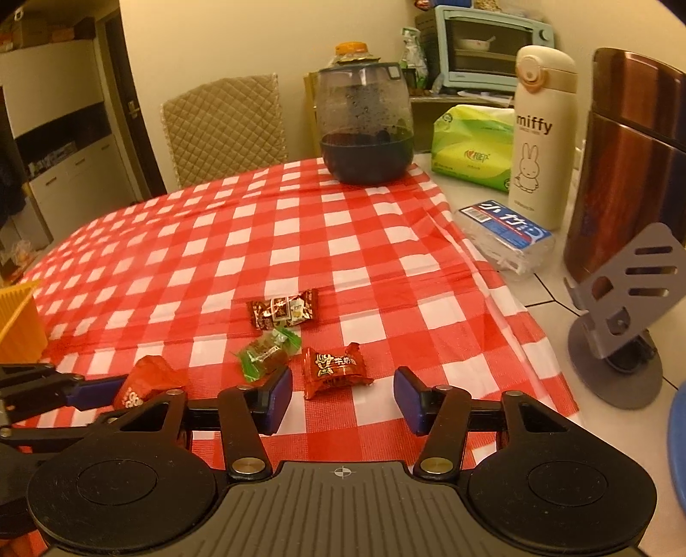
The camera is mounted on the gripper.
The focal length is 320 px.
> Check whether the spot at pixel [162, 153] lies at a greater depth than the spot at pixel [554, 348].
yep
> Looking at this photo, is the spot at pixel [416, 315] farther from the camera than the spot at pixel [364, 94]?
nope
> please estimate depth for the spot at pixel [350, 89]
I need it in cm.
32.2
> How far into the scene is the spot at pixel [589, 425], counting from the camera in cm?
13.2
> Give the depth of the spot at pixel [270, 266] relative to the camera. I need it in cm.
28.1
